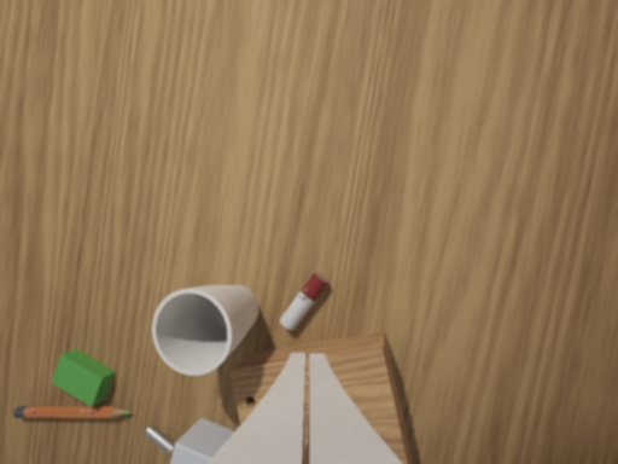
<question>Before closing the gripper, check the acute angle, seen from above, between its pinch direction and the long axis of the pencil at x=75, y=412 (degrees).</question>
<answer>7</answer>
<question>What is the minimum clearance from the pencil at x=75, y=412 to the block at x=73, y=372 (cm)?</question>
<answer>0.5</answer>
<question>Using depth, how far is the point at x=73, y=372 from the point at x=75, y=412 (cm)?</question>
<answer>4.2</answer>
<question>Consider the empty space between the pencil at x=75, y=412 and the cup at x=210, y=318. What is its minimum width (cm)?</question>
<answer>12.1</answer>
